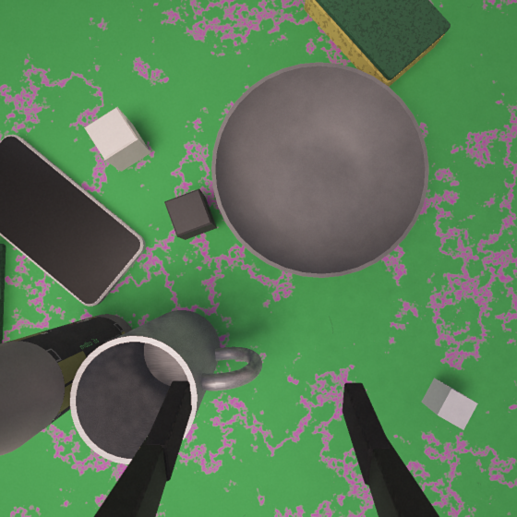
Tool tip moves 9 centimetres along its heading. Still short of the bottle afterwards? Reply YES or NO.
NO.
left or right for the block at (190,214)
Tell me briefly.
Left, as far as I can tell.
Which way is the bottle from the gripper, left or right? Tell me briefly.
Going by the photo, left.
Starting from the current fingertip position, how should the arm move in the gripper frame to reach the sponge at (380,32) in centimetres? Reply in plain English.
9.4 centimetres to the right, 19.3 centimetres up and 20.2 centimetres forward, relative to the hand.
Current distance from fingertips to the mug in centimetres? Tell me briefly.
roughly 17.3 centimetres
